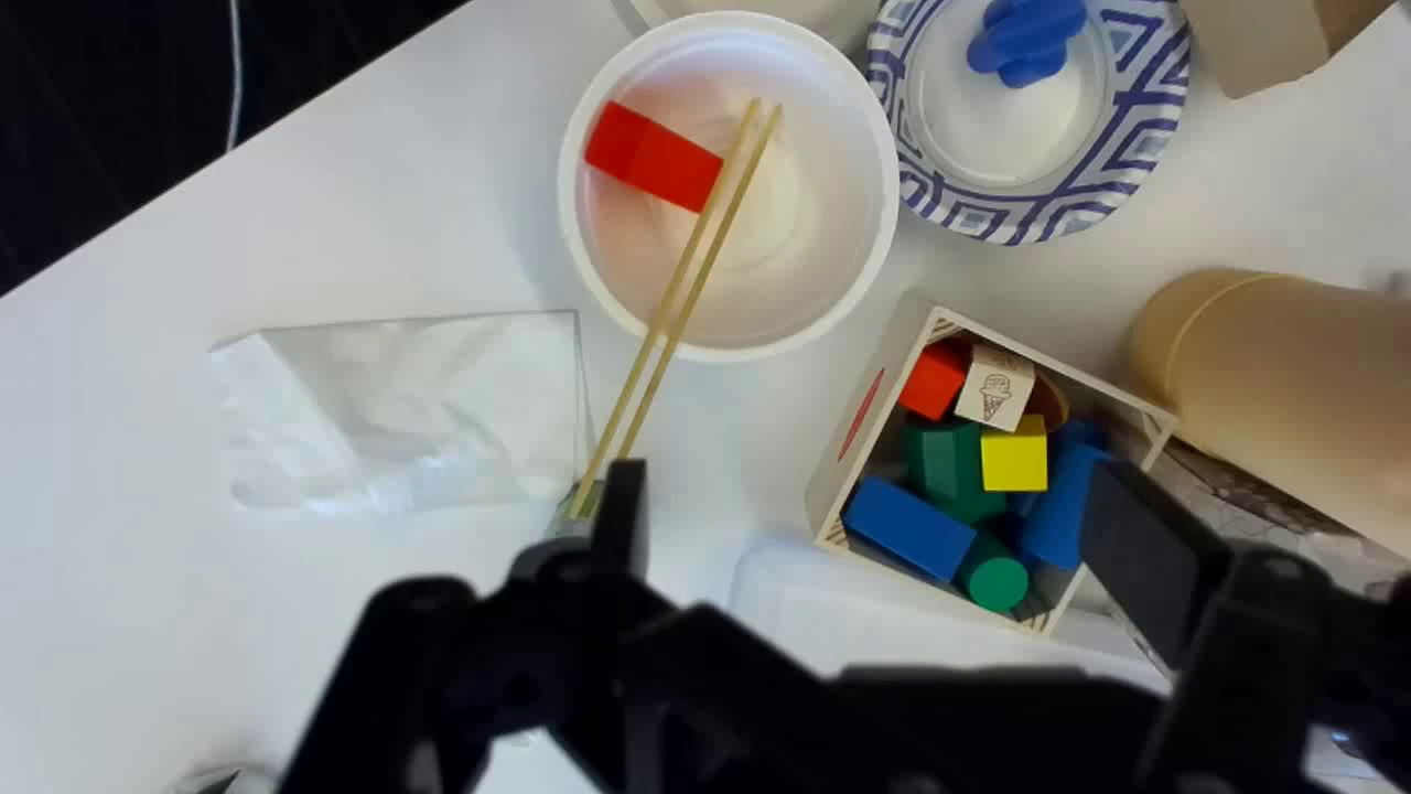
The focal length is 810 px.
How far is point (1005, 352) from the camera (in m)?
0.421
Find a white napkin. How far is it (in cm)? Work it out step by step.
Position in the image: (404, 415)
Edges: (226, 429), (583, 400)
Span in pixels = sqrt((583 - 226)^2 + (429 - 400)^2) = 358 px
True span ≈ 20.6 cm
Depth = focal length * true span / span in pixels = 810 * 20.6 / 358 = 46.6 cm
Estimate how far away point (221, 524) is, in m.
0.478
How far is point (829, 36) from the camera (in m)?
0.401
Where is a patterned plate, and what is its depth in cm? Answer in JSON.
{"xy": [1036, 211], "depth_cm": 40.1}
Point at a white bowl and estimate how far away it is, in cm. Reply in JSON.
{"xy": [718, 58], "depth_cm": 37.5}
